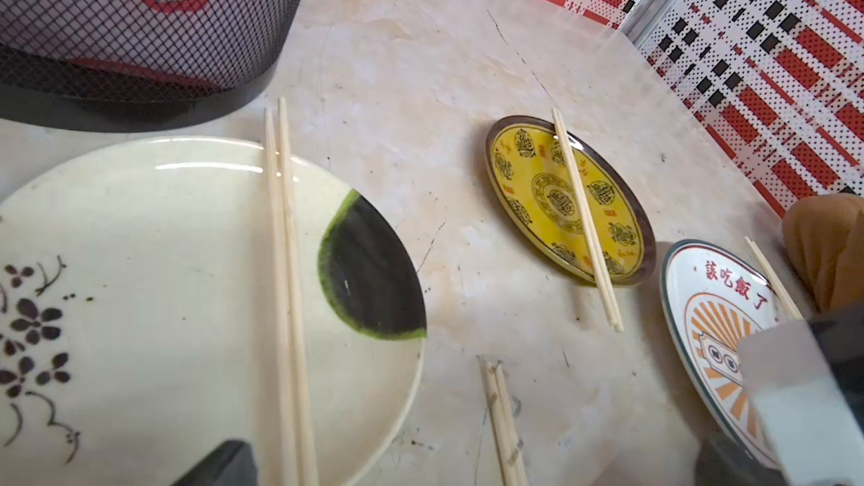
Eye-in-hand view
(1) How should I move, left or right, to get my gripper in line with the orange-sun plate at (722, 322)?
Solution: Right
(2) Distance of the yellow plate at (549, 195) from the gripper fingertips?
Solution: Approximately 0.265 metres
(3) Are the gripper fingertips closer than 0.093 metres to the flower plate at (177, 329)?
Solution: No
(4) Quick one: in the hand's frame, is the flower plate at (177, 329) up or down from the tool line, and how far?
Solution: Down by 0.025 metres
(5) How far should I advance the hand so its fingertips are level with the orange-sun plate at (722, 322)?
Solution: Approximately 0.216 metres
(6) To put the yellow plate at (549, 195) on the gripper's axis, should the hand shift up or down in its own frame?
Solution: Down
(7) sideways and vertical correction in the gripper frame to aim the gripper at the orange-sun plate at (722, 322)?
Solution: Right by 0.190 metres and down by 0.151 metres
